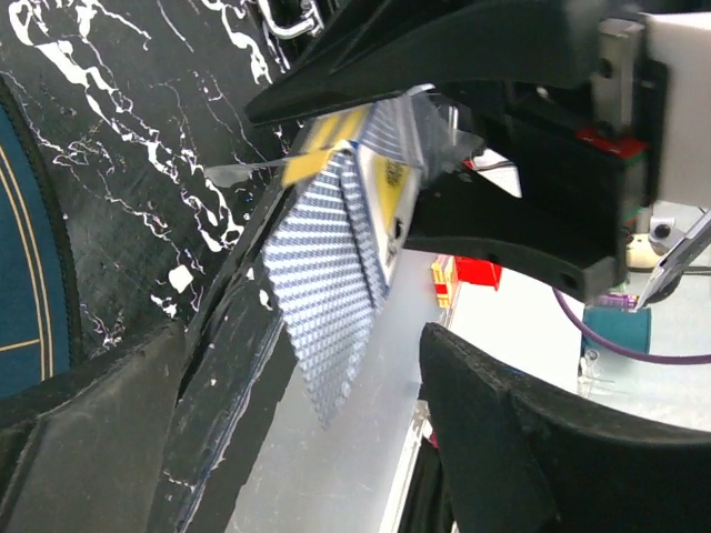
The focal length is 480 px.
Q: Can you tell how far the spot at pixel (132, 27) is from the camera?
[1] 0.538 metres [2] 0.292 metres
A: [2]
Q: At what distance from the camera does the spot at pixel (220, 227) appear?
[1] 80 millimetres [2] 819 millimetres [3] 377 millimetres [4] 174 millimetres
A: [3]
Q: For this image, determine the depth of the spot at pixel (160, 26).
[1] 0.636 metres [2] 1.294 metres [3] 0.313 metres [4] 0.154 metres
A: [3]
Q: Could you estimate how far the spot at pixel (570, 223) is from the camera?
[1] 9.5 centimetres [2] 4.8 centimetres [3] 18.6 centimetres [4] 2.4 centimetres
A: [3]
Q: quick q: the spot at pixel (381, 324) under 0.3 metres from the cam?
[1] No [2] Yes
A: [1]
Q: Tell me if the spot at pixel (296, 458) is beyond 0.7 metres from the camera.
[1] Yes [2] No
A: [2]
